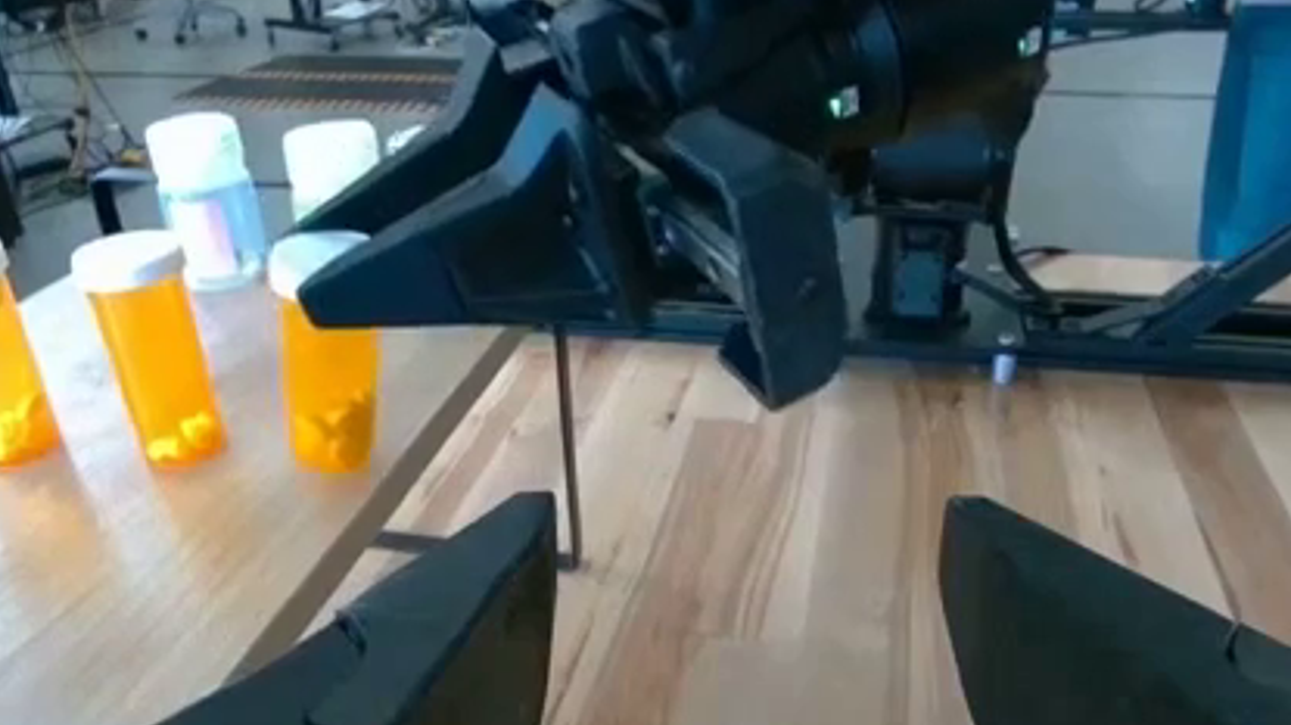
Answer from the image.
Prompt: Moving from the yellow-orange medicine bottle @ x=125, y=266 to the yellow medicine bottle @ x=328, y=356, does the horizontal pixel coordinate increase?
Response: yes

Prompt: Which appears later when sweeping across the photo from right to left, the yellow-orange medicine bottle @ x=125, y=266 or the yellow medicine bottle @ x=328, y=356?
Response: the yellow-orange medicine bottle

